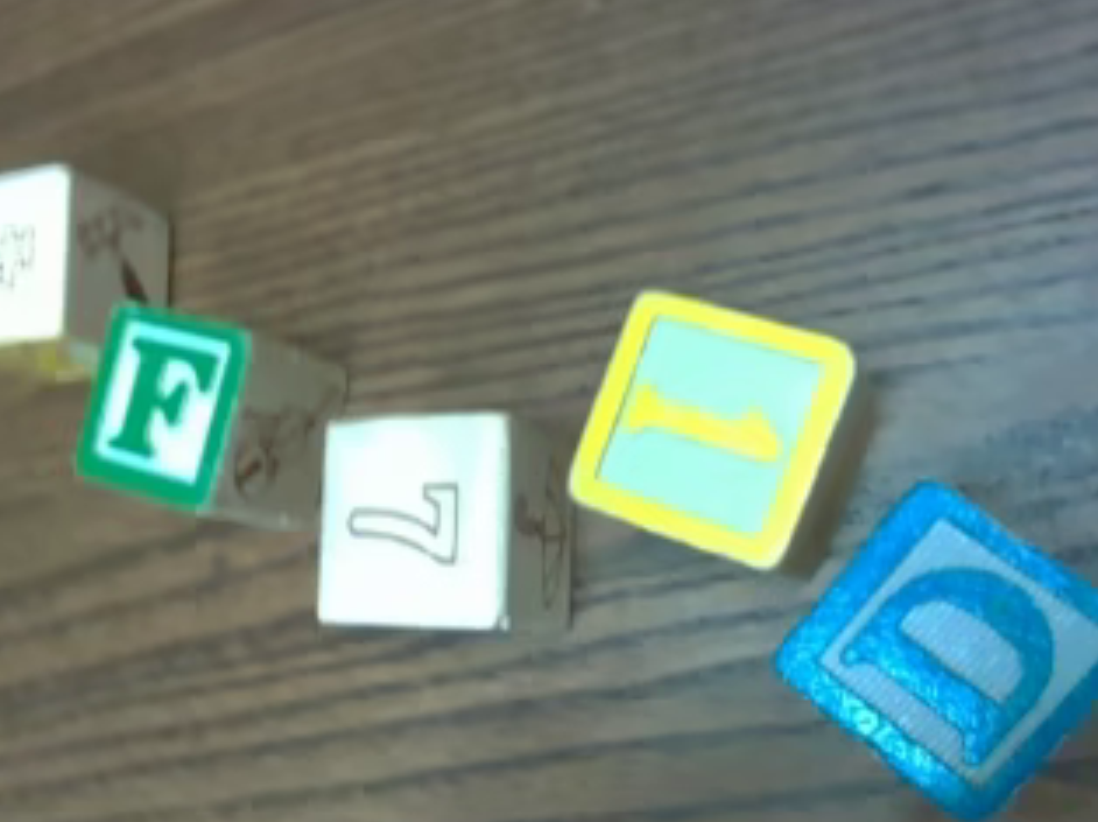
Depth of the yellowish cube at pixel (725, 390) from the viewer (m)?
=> About 0.143 m
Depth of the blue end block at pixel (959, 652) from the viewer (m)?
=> About 0.129 m
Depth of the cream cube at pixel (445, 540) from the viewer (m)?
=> About 0.160 m
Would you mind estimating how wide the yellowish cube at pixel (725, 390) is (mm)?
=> About 29 mm
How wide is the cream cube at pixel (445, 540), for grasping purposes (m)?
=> About 0.038 m
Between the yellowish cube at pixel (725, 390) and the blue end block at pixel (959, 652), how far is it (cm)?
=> About 4.2 cm
